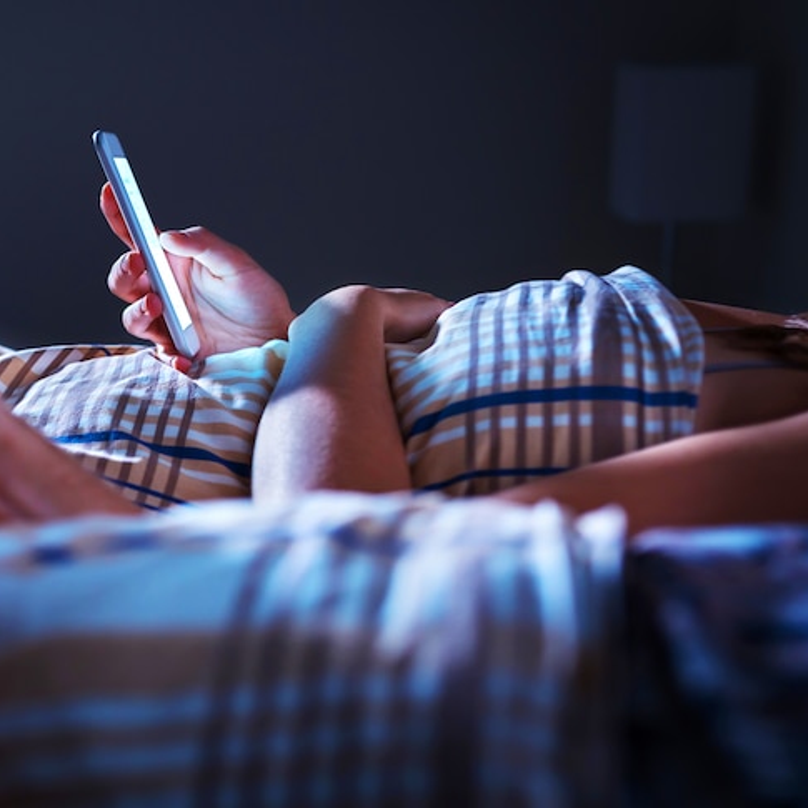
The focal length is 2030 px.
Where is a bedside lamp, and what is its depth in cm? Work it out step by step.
Position in the image: (682, 147)
Opposite edges: (660, 279), (695, 65)
Apparent size = sqrt((695 - 660)^2 + (279 - 65)^2) = 217 px
Actual size ≈ 31.9 cm
Depth = focal length * actual size / apparent size = 2030 * 31.9 / 217 = 298.4 cm
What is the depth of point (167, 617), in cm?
91.2
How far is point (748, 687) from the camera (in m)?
0.889
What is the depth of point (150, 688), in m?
0.899
